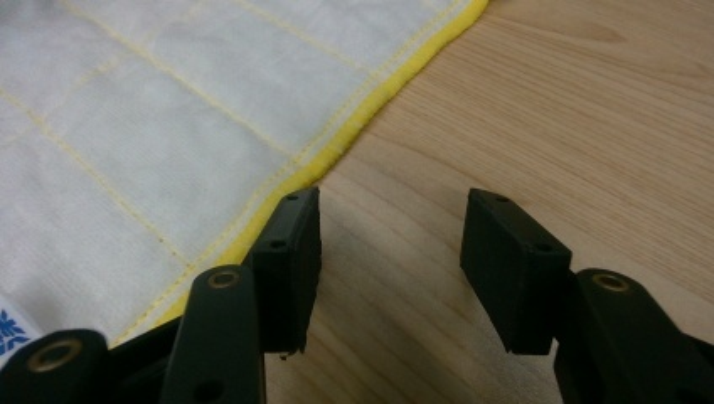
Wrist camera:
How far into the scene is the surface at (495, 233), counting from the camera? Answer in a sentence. It's 7.8 centimeters away.
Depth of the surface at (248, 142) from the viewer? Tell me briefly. Maybe 12.9 centimeters.
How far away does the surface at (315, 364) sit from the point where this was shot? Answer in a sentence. I'd estimate 9.8 centimeters.
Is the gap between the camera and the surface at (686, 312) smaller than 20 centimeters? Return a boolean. True
